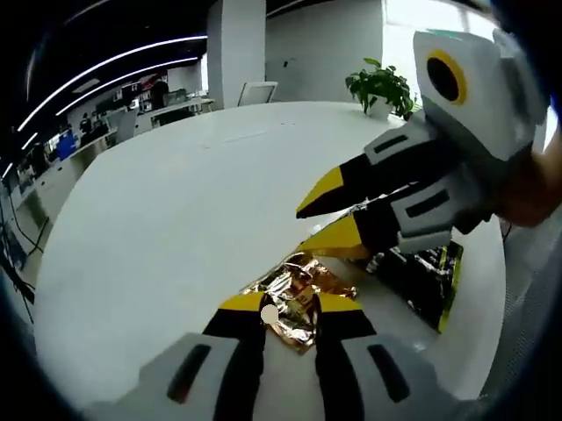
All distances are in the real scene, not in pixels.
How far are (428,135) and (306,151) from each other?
26.6cm

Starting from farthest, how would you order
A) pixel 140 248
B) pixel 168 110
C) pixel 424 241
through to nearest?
pixel 168 110 > pixel 140 248 > pixel 424 241

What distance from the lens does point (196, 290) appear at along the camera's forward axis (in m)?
0.125

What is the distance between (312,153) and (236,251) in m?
0.240

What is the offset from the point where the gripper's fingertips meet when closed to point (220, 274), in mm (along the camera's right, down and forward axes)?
(-49, 2, 14)

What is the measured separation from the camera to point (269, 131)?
45.0 centimetres

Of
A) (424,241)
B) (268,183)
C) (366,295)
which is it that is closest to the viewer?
(424,241)

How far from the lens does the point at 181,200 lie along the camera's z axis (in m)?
0.215

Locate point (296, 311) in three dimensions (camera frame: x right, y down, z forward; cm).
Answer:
(0.8, 7.1, 11.5)

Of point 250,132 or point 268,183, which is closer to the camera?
point 268,183

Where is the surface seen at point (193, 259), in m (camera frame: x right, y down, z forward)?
(-0.081, 0.044, 0.148)

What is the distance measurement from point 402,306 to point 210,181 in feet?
0.890

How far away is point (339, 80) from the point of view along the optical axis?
212.8 cm

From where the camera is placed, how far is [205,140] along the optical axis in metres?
0.411

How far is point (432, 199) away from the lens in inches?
2.97

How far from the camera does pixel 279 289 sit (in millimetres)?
129

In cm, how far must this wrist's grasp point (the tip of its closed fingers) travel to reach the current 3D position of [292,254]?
3.5

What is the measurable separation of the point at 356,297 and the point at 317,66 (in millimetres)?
3147

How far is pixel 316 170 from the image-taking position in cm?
27.7

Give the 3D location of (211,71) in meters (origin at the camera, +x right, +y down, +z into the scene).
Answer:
(-1.128, -2.132, 2.093)

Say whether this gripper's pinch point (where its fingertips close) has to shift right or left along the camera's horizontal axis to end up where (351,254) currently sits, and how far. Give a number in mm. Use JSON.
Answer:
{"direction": "right", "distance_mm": 42}

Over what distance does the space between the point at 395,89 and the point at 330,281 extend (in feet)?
3.110

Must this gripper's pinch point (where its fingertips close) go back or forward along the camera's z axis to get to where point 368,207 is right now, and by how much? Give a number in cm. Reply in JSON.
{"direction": "back", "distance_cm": 2.2}

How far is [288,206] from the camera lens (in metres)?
0.207

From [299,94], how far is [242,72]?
3.430ft

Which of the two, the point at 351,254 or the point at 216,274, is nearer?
the point at 351,254

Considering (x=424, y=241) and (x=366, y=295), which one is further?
(x=366, y=295)
